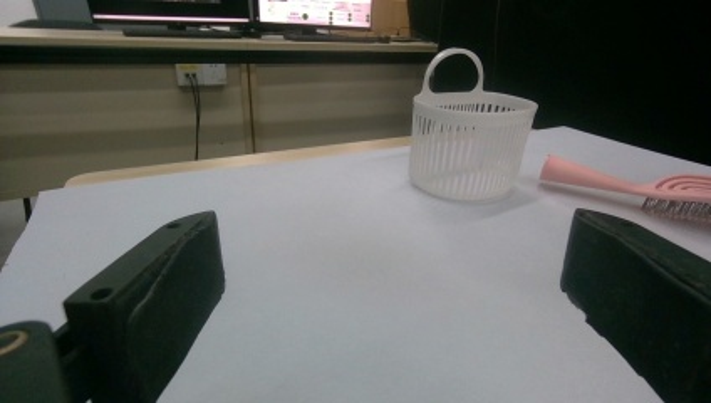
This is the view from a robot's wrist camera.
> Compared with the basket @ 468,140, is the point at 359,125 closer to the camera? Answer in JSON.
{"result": false}
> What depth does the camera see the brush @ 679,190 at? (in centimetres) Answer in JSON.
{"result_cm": 35.4}
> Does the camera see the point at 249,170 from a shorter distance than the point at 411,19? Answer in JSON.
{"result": true}
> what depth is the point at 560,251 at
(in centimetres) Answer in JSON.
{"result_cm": 30.5}
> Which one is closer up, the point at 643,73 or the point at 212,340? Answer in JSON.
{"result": "point at 212,340"}
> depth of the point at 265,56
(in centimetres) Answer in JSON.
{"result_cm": 137.4}
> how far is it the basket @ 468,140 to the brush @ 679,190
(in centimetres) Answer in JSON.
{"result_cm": 21.7}
